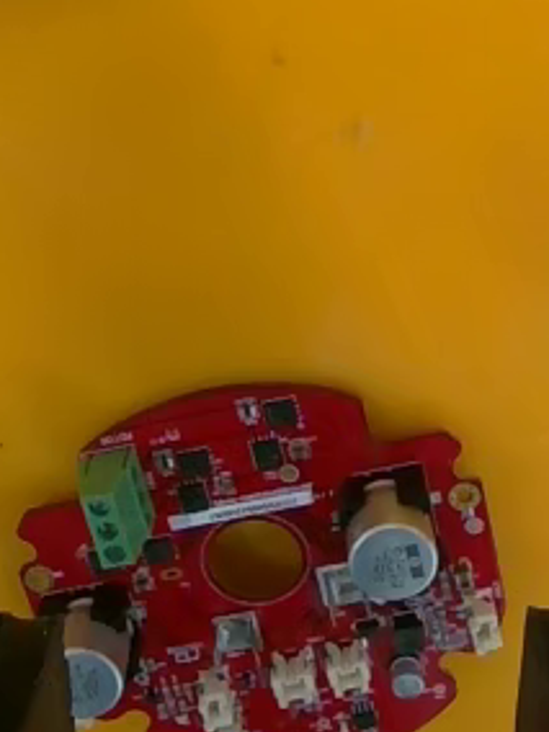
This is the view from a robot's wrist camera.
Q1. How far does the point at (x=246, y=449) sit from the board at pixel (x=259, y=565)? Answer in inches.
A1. 1.1 in

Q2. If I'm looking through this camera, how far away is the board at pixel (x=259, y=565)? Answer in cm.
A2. Approximately 20.9 cm.

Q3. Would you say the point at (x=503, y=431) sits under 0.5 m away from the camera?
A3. Yes.

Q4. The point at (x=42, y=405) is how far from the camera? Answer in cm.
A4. I'd estimate 19.4 cm.

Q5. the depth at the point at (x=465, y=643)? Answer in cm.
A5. Roughly 21.4 cm.

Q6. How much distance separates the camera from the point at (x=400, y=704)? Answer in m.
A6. Approximately 0.222 m.

